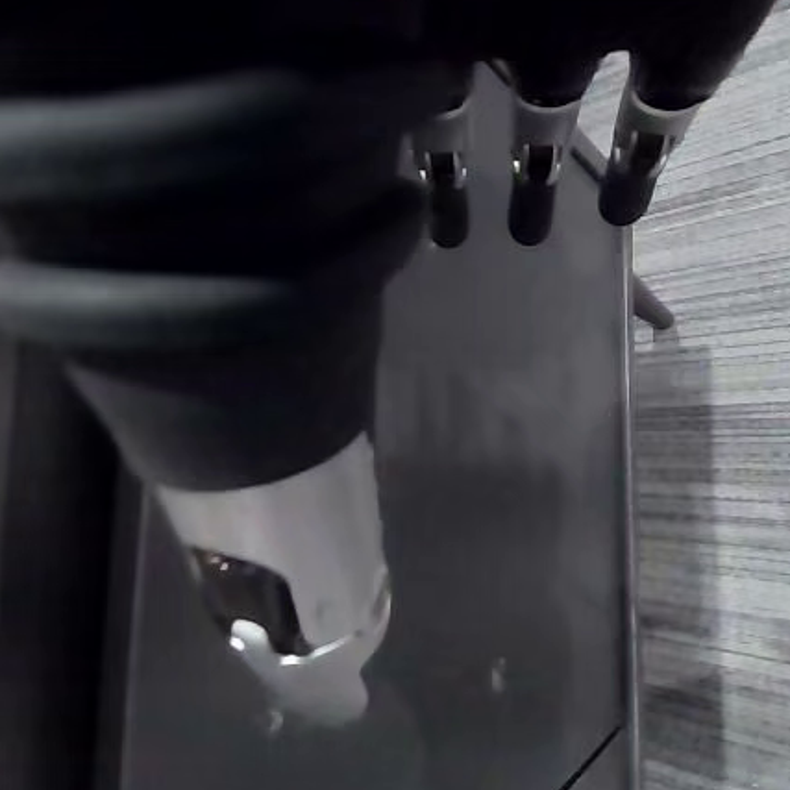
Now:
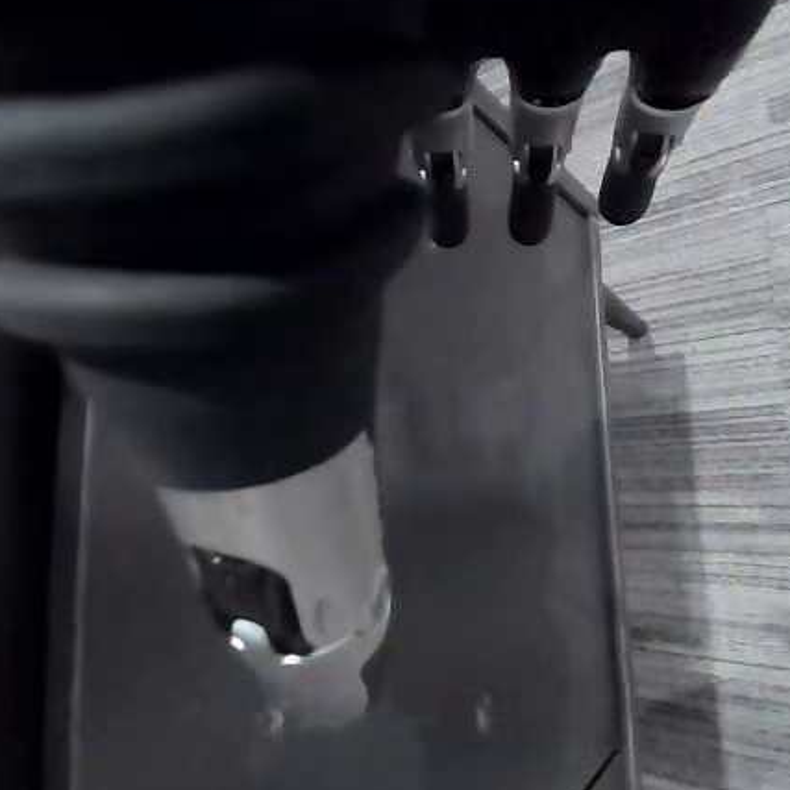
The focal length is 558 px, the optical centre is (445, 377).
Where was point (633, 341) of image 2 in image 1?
[659, 332]
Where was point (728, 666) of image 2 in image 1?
[735, 658]
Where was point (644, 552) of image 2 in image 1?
[659, 542]
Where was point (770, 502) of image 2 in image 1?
[789, 498]
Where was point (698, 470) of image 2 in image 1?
[717, 463]
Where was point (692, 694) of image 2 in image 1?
[699, 683]
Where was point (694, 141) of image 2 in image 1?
[729, 133]
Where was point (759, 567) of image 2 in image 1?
[773, 561]
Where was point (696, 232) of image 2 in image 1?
[728, 224]
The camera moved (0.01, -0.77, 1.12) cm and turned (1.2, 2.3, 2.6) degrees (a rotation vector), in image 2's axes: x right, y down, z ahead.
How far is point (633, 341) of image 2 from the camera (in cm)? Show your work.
In image 1: (659, 332)
Lens distortion: small
With the camera's turn undone = (659, 332) rotated by (-1.2, -2.3, -2.6) degrees = (631, 335)
Parallax in y = 335 - 341 = -6 px, too small to triangulate
Depth by eye: about 68.7 cm
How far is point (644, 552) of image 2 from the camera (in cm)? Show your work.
In image 1: (659, 542)
Lens distortion: small
With the camera's turn undone = (659, 542) rotated by (-1.2, -2.3, -2.6) degrees = (642, 543)
Parallax in y = 543 - 552 = -9 px, too small to triangulate
Depth by eye: about 63.7 cm
